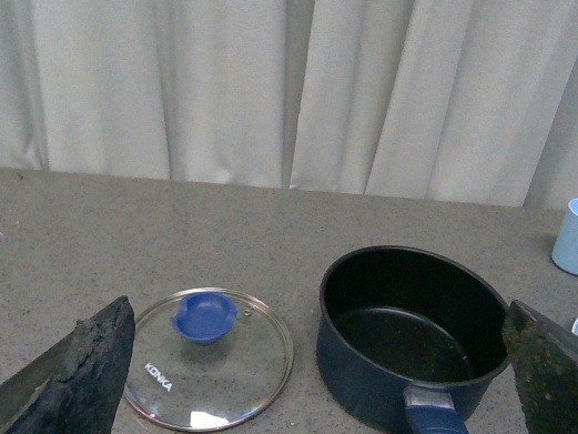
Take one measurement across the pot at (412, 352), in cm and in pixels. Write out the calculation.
Real size ≈ 14.5 cm
Edges: (316, 351), (491, 379)
Apparent size = sqrt((491 - 316)^2 + (379 - 351)^2) = 177 px
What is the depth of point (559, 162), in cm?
70.4
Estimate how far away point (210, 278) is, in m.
0.533
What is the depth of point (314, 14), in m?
0.569
